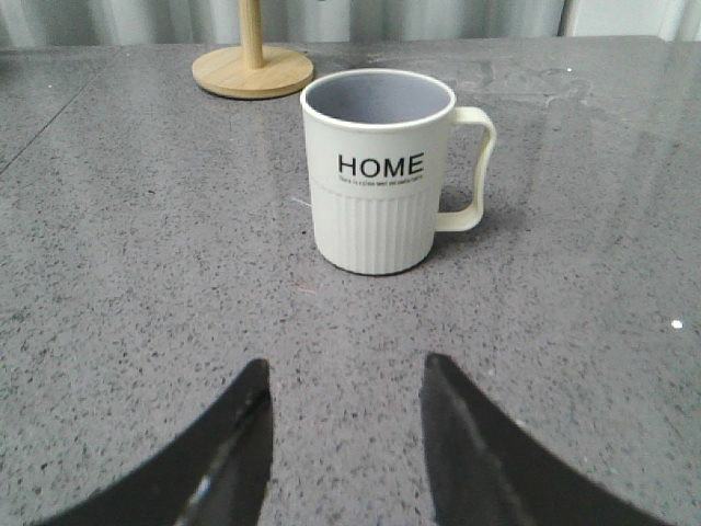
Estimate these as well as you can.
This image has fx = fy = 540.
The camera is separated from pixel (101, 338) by 11.0 inches.
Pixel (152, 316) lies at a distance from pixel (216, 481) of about 9.5 inches.
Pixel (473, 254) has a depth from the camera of 13.2 inches.
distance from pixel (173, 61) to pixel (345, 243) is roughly 16.9 inches
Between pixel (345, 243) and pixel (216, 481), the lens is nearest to pixel (216, 481).
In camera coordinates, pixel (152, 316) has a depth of 11.5 inches.
